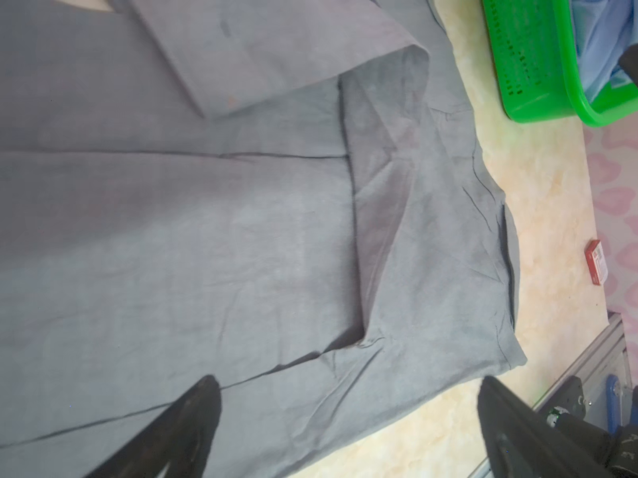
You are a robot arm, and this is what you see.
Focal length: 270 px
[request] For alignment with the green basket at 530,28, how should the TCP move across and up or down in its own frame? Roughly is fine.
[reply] Move the gripper 8in to the right and 6in up.
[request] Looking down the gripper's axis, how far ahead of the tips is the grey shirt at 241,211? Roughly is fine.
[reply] 5in more.
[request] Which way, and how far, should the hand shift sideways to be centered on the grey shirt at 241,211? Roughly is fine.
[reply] Roughly 3in to the left.
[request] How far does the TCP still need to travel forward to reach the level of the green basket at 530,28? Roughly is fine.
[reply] 12in or so.
